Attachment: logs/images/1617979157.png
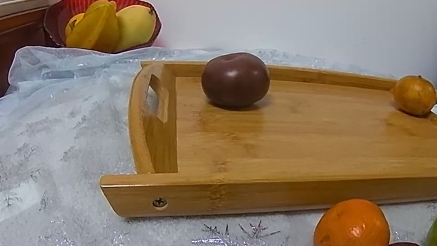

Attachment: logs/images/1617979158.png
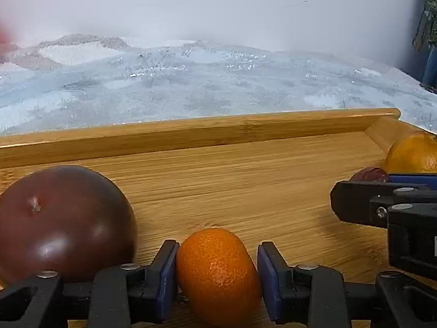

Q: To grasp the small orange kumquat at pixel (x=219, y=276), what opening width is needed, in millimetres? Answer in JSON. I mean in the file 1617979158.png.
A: {"result_mm": 27}
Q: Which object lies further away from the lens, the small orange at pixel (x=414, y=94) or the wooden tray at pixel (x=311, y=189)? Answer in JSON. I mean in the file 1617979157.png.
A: {"result": "small orange"}
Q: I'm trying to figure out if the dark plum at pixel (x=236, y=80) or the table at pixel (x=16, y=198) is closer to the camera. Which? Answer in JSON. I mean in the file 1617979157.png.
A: {"result": "table"}
